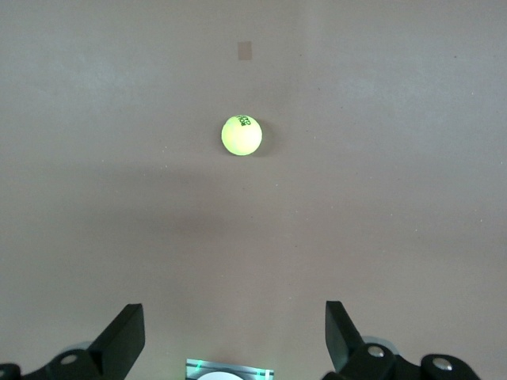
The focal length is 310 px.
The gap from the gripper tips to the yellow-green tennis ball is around 0.369 m.
